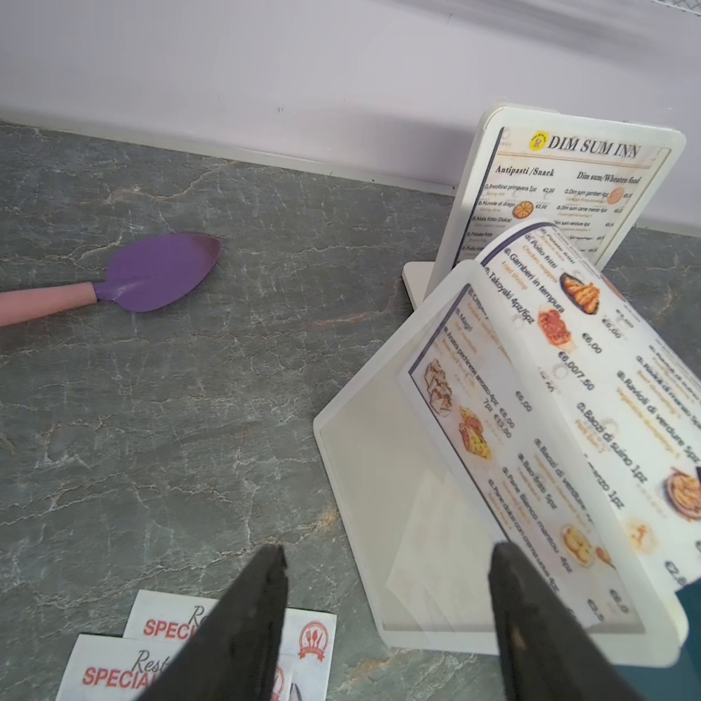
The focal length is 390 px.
Query: With the menu holder at pixel (x=525, y=422) as the goal, is the required motion of the purple trowel to the left or to the right in the image? Answer in JSON.
Result: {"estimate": "right"}
Query: In screen terms, is the purple trowel up or down from the menu holder at pixel (x=525, y=422)? Answer in JSON.
Result: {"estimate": "up"}
Query: Taking the purple trowel as the reference, is the menu holder at pixel (x=525, y=422) closer or farther from the camera's point of view? Answer in JSON.
Result: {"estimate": "closer"}
